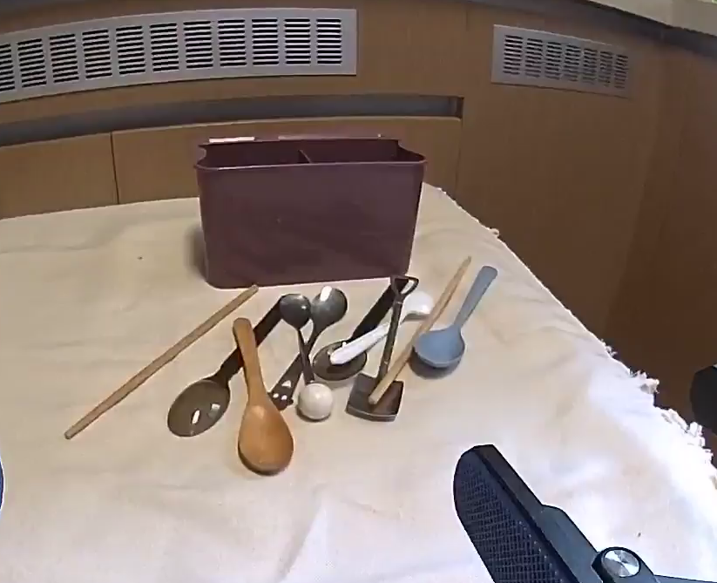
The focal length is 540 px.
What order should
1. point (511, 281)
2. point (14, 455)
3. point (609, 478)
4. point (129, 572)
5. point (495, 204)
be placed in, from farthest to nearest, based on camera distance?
point (495, 204), point (511, 281), point (609, 478), point (14, 455), point (129, 572)

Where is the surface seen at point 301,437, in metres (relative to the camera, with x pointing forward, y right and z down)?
(0.299, -0.031, 0.083)

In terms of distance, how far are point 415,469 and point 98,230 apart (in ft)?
1.350

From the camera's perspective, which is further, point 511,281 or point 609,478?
point 511,281

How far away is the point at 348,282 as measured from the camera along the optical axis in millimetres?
458

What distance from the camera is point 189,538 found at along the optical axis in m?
0.230

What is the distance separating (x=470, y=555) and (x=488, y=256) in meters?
0.312

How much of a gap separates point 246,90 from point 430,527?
49.5 cm

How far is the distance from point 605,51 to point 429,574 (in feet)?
2.515

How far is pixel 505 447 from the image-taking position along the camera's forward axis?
305 millimetres

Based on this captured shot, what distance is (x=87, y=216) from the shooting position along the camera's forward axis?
0.540 metres

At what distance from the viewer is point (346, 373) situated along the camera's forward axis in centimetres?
35.0

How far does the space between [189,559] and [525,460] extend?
193 millimetres

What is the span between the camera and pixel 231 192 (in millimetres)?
390

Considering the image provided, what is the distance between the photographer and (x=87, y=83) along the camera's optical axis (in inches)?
19.62

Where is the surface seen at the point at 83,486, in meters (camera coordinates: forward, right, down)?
(0.243, -0.141, 0.106)

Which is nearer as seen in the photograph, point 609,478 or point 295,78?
point 609,478

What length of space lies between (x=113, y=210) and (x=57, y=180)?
78 millimetres

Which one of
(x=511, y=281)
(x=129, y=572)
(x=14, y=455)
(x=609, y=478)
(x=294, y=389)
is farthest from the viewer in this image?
(x=511, y=281)

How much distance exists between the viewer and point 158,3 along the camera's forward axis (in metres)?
0.486

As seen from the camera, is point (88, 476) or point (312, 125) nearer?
point (88, 476)

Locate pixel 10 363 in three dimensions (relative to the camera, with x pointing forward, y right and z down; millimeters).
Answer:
(316, -240, 53)

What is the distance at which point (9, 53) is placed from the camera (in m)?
0.448
